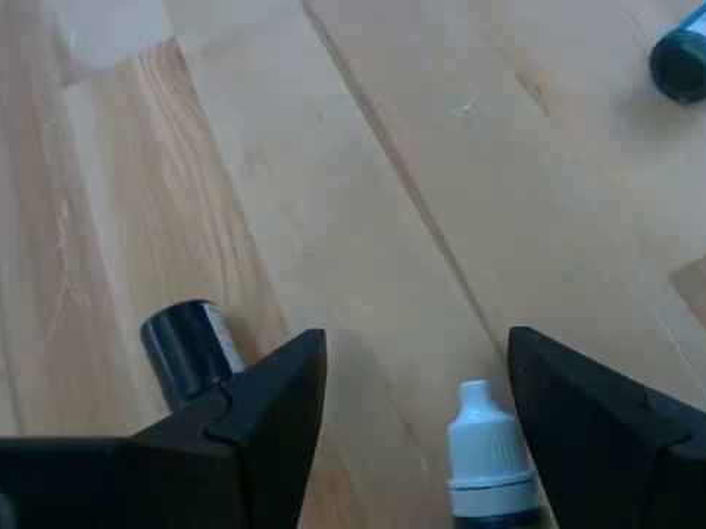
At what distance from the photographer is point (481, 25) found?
5.68 inches

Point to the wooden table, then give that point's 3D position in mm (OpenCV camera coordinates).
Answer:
(389, 177), at (10, -24, 133)

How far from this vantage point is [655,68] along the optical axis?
0.121 m

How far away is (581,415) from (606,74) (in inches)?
4.02

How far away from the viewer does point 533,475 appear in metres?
0.093

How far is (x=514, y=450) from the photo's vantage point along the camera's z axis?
9.3cm

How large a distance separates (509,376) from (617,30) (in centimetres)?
10.6

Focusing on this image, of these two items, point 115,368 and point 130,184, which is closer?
point 115,368

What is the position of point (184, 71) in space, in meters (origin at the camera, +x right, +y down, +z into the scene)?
(-0.056, -0.065, 0.163)

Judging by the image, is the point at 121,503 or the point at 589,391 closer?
the point at 121,503

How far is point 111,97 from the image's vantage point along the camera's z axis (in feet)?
0.543

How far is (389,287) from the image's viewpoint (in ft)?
0.399

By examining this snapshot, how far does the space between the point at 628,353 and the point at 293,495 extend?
79 millimetres

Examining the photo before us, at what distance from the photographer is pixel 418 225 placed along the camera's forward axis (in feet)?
0.412

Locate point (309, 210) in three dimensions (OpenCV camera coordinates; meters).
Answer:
(-0.012, -0.015, 0.134)

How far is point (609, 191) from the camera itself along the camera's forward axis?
0.387ft

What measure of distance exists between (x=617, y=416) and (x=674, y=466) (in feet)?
0.036

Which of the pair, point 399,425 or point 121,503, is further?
point 399,425
